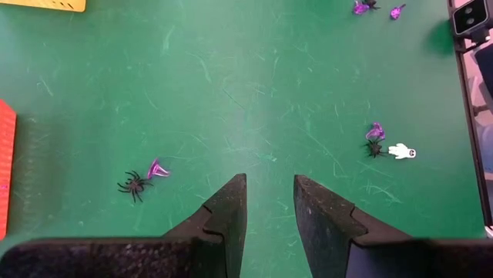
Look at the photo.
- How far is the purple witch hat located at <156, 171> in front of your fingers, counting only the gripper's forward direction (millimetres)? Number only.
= 148
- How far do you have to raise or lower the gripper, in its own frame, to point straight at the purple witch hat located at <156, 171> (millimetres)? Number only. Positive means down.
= 68
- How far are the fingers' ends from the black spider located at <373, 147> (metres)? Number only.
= 0.272
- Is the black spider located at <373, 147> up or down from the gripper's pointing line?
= down
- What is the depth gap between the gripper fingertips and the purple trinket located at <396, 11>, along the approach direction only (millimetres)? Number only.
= 331
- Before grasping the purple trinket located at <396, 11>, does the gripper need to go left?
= no
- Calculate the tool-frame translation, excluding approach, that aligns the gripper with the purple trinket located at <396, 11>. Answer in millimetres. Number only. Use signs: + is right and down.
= 217, -114
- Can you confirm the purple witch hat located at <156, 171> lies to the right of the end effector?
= no
